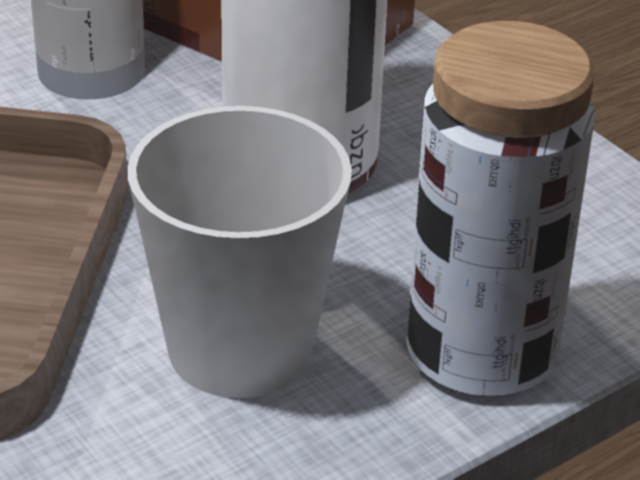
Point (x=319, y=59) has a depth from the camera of 705 millimeters.
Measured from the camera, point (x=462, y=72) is 592 millimeters away.
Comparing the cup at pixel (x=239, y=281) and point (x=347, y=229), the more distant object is point (x=347, y=229).
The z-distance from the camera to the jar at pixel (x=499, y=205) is 601 millimeters.
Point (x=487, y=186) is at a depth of 598 millimeters.
